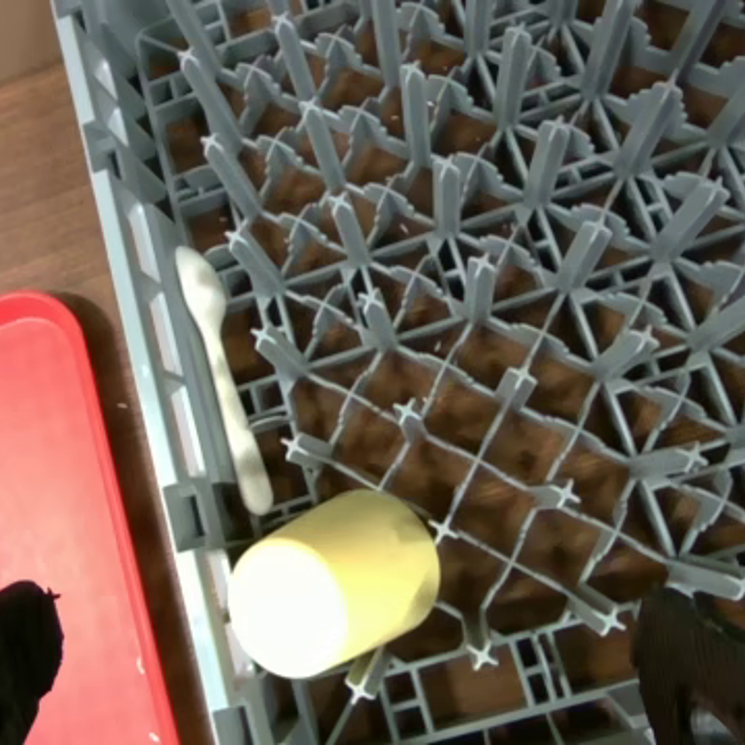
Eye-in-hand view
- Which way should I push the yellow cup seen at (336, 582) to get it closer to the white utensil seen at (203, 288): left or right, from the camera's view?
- left
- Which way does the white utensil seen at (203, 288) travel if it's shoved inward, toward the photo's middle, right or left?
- right
